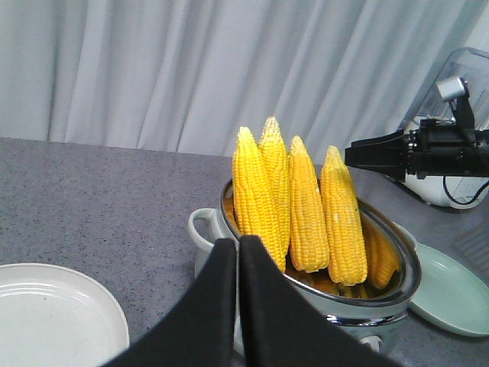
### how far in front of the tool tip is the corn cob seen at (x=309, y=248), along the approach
Approx. 0.292 meters

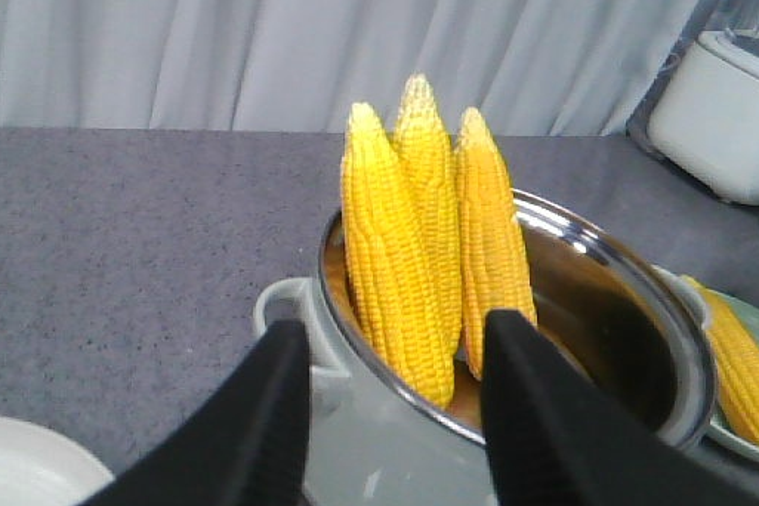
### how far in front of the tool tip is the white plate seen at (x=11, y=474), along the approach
Approx. 0.204 meters

